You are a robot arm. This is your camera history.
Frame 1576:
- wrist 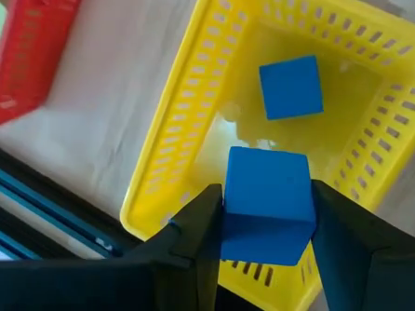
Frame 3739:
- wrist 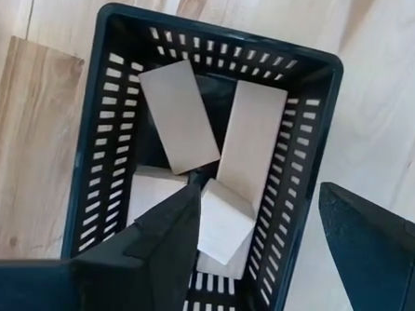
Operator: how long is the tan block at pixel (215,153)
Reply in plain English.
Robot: Probably 6.0 centimetres.
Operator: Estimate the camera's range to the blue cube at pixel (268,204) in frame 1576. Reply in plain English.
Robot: About 9.2 centimetres from the camera.
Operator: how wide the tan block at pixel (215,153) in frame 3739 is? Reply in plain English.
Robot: Just about 3.0 centimetres.
